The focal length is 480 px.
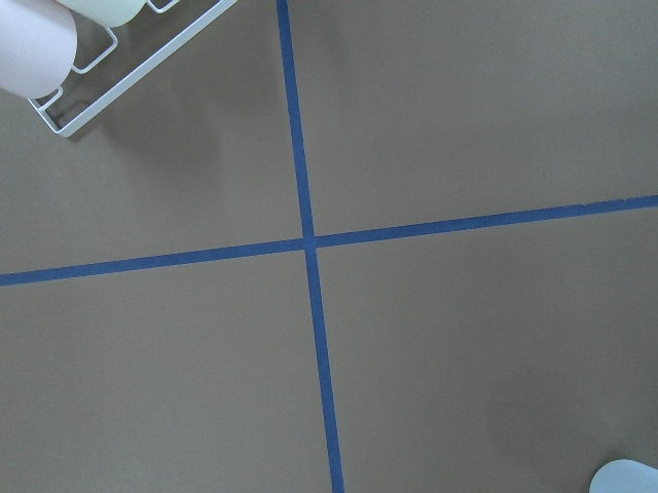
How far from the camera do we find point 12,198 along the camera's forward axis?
1.389 feet

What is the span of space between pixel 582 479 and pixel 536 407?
69 millimetres

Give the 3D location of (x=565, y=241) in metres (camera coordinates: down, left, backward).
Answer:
(-0.006, -0.199, -0.401)

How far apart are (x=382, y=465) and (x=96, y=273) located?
29.5 cm

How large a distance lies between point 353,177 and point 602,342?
25.0 cm

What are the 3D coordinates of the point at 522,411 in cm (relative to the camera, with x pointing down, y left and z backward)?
(13.4, -16.0, -39.5)

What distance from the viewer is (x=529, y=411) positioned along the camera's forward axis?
1.296ft

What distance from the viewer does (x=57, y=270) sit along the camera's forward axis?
41.9cm

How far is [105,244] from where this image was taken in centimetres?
41.8

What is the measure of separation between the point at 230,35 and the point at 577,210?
0.335 metres

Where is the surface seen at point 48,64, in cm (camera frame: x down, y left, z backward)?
(-13.0, 19.7, -33.4)

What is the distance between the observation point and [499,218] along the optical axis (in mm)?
405

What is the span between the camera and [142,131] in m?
0.421

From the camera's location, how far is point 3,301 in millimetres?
420

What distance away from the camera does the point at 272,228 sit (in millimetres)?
412

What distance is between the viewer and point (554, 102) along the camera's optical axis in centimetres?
40.8

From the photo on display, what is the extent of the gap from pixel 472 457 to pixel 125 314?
1.040 ft

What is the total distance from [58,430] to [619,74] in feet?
1.876
